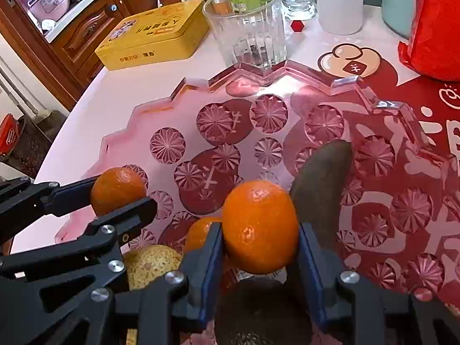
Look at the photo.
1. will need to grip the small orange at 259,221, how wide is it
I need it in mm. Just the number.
34
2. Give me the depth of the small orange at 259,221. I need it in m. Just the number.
0.106
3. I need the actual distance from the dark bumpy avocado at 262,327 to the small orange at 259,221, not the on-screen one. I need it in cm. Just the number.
6.0
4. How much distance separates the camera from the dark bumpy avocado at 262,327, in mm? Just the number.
111
